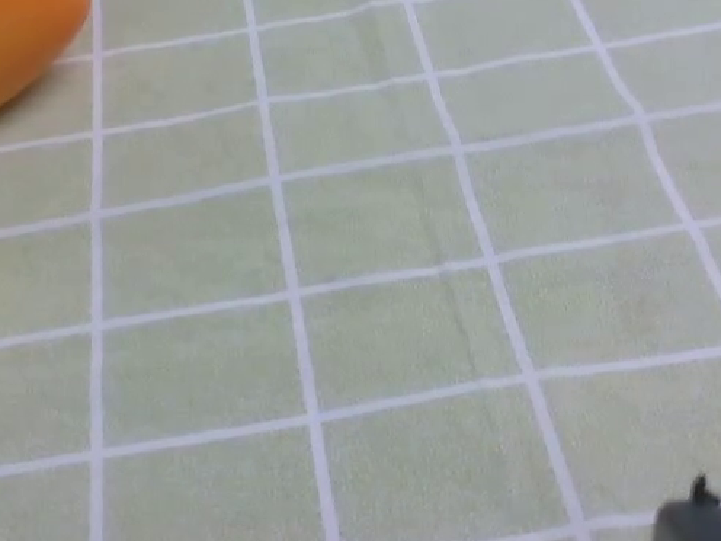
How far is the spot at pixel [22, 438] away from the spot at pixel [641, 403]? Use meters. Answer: 0.135
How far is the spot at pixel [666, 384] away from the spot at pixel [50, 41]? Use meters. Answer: 0.195
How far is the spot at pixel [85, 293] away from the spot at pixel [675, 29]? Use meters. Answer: 0.179
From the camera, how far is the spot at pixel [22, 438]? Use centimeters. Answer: 29.0
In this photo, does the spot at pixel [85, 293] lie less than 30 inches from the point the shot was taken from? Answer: yep
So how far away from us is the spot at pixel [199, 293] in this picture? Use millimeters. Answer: 318
